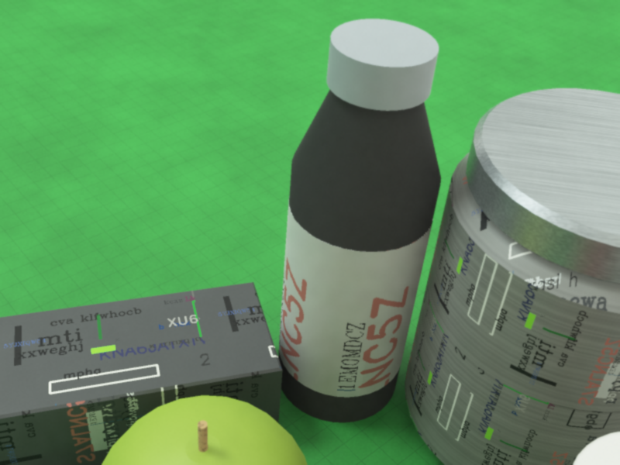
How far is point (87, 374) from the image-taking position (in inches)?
9.63

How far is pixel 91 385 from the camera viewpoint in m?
0.241

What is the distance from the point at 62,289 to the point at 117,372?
90mm

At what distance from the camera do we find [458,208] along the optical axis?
0.223 m

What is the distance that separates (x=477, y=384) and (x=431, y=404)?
29 mm

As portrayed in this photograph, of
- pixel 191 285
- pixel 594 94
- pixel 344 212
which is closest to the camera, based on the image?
pixel 344 212

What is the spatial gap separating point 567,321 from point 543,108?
2.78 inches

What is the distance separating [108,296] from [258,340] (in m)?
0.091

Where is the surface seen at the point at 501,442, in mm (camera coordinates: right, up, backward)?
(60, -66, -238)

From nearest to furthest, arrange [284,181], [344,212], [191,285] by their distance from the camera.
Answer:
[344,212], [191,285], [284,181]

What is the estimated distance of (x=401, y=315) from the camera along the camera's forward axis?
254 millimetres

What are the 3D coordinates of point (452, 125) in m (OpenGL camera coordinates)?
(0.085, 0.064, -0.452)

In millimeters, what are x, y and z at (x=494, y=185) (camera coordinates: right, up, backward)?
(50, 13, -204)

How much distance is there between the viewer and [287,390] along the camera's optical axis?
28.4 centimetres

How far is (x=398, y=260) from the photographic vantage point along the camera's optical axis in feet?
0.764

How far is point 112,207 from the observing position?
368mm

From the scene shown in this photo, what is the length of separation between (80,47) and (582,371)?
0.396 m

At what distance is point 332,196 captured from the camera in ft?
0.719

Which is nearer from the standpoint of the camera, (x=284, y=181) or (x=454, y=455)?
(x=454, y=455)

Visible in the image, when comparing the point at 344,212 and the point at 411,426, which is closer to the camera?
the point at 344,212

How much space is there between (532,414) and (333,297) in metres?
0.069

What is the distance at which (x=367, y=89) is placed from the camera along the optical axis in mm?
203

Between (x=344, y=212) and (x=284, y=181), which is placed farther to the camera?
(x=284, y=181)
